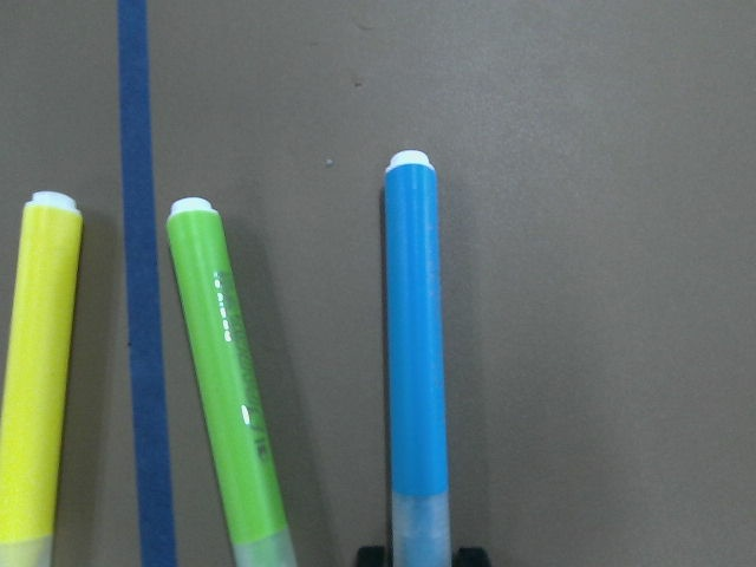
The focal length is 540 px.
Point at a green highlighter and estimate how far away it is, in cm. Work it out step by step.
Pixel: (251, 493)
Opposite edges: (200, 391), (254, 379)
Span in pixels = √((254 − 200)² + (391 − 379)²) = 55 px
Actual span ≈ 1.5 cm
Distance from the camera = focal length × actual span / span in pixels = 540 × 1.5 / 55 = 14.7 cm
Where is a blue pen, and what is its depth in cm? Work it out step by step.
Pixel: (416, 345)
Opposite edges: (388, 359), (441, 358)
Span in pixels = √((441 − 388)² + (359 − 358)²) = 53 px
Actual span ≈ 1.4 cm
Distance from the camera = focal length × actual span / span in pixels = 540 × 1.4 / 53 = 14.3 cm
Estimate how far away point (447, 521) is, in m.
0.141
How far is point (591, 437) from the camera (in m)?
0.155
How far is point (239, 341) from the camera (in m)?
0.151
